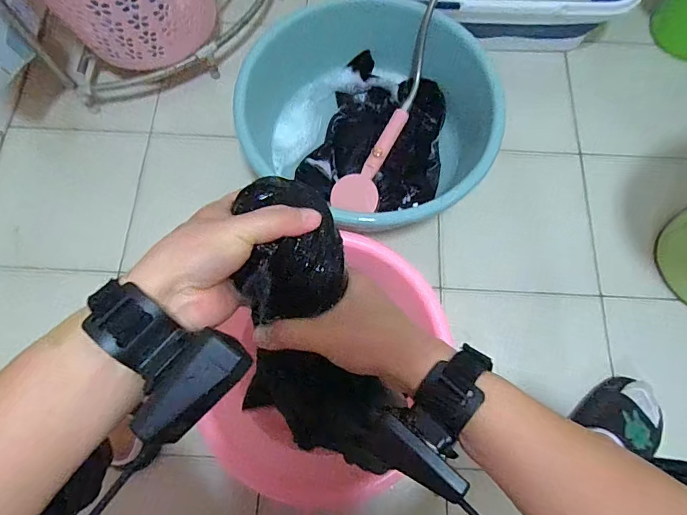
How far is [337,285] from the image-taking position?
0.325 meters

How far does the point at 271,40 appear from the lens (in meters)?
0.733

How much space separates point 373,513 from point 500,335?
370 millimetres

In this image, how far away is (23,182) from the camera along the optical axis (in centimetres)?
85.8

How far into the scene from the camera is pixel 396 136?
81.3 cm

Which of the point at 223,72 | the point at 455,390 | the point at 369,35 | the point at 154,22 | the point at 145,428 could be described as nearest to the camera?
the point at 145,428

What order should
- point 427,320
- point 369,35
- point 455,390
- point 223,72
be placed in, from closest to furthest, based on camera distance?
point 455,390 < point 427,320 < point 369,35 < point 223,72

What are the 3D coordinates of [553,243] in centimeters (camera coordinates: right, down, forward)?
(41.2, -3.0, 84.6)

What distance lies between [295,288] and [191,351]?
0.091 meters

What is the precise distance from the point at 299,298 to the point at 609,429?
0.603 meters

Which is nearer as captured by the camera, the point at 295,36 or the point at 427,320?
the point at 427,320

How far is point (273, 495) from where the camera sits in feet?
2.364

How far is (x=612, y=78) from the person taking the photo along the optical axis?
108.7 centimetres

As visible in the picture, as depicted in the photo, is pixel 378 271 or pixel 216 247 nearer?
pixel 216 247

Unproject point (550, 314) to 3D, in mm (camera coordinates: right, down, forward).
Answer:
(380, 103, 801)

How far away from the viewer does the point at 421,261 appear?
0.833 meters

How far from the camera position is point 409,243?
2.771 feet

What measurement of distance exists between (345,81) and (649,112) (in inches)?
29.13

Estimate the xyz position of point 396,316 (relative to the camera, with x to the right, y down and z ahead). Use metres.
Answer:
(0.038, 0.042, 0.316)

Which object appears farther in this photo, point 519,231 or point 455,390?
point 519,231

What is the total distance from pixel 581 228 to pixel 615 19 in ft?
2.012

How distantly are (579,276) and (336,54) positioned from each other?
0.644 metres

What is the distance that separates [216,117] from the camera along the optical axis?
972mm
